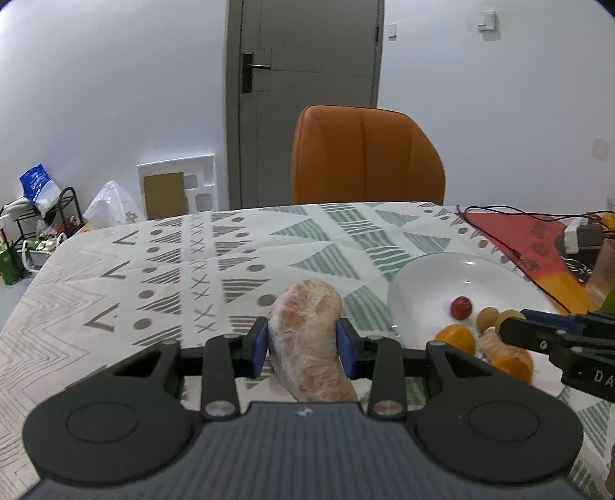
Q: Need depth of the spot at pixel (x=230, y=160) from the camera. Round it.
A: Looks like 154 cm.
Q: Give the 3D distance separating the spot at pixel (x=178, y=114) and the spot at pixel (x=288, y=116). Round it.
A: About 62 cm, straight-line.
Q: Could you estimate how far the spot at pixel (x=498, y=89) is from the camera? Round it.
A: 72 cm from the camera.
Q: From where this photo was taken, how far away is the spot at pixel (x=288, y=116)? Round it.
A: Close to 149 cm.
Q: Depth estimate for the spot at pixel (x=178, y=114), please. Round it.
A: It's 131 cm away.
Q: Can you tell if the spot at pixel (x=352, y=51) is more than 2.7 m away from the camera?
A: No.
